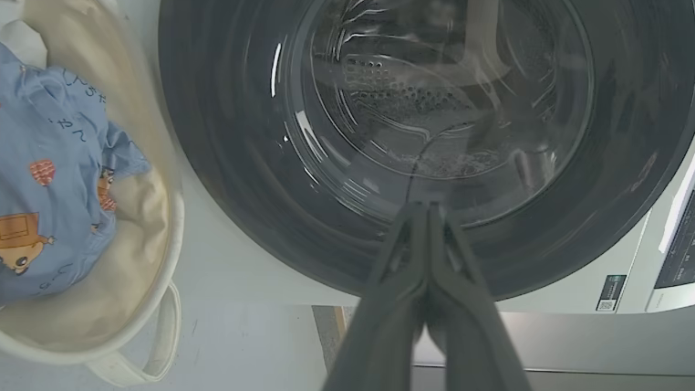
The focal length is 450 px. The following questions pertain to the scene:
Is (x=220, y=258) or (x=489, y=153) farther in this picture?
(x=220, y=258)

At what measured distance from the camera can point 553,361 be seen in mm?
2003

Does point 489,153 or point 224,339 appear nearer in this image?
point 489,153

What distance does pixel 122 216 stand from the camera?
52.4 centimetres

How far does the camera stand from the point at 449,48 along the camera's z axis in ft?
1.42

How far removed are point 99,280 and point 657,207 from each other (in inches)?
22.24

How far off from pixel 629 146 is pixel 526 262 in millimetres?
168

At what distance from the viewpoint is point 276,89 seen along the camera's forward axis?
0.46 metres

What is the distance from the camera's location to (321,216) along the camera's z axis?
19.92 inches

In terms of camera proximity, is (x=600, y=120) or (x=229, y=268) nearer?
(x=600, y=120)

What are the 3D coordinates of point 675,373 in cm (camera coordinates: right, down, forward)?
(150.1, 83.8, 188.6)

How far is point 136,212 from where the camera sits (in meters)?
0.52

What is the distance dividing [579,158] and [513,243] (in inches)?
4.86

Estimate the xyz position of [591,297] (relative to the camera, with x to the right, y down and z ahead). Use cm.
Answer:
(29.8, 12.8, 52.2)

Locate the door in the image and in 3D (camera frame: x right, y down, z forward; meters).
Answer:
(439, 67), at (0.092, -0.131, 0.447)

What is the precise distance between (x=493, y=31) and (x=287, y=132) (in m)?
0.23

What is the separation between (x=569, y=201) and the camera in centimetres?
45.0

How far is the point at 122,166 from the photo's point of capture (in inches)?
19.34
